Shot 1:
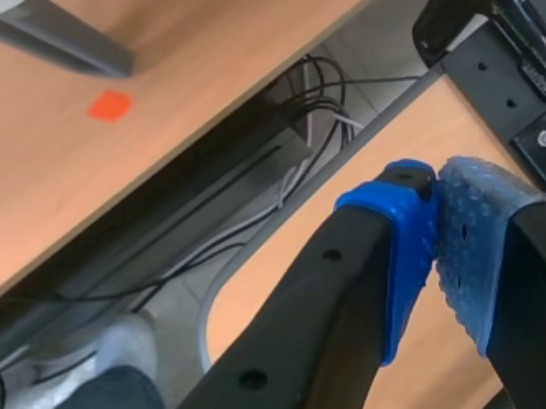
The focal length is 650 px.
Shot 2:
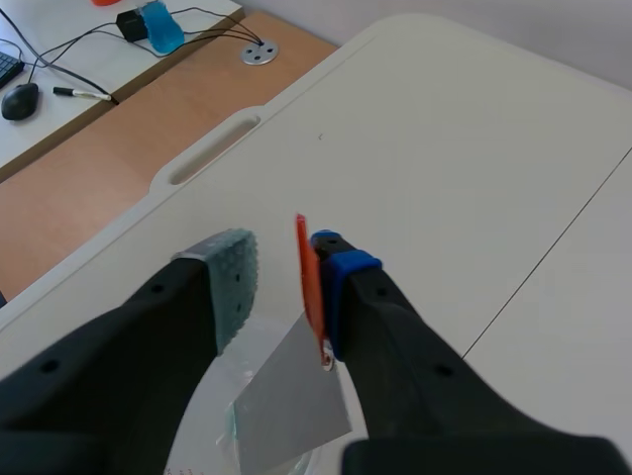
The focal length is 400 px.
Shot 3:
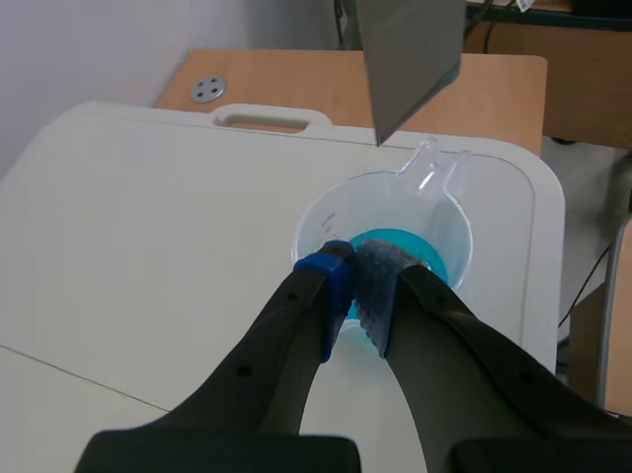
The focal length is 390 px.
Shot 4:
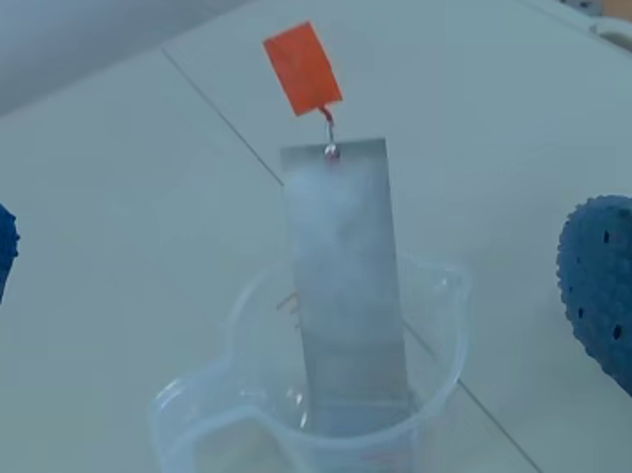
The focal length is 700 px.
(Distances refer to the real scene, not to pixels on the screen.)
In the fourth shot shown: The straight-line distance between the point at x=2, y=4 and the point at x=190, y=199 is 33.4 centimeters.
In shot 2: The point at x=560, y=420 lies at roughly 22.1 centimeters from the camera.
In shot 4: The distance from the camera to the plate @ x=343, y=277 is 30.1 centimeters.
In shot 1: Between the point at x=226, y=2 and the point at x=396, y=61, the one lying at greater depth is the point at x=396, y=61.
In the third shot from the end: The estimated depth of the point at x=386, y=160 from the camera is 33.0 centimeters.
